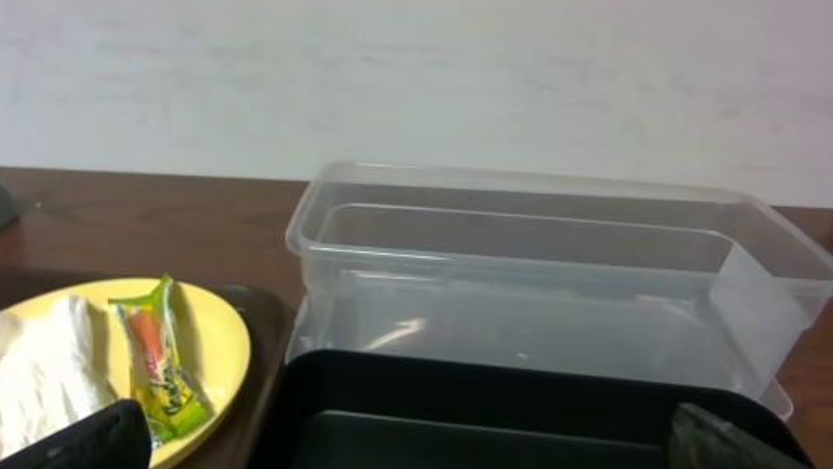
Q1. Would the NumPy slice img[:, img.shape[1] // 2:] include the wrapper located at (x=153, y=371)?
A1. No

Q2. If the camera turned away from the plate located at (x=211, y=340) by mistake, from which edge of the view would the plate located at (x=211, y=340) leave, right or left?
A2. Left

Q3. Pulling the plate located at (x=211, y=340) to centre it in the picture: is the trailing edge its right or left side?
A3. Left

